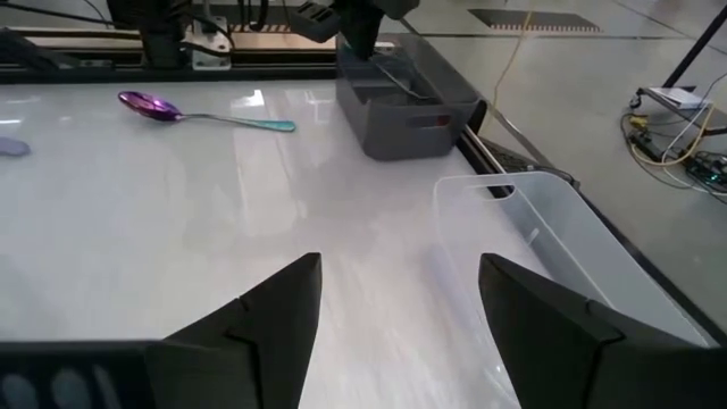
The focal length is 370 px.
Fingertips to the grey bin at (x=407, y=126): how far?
About 14.0 inches.
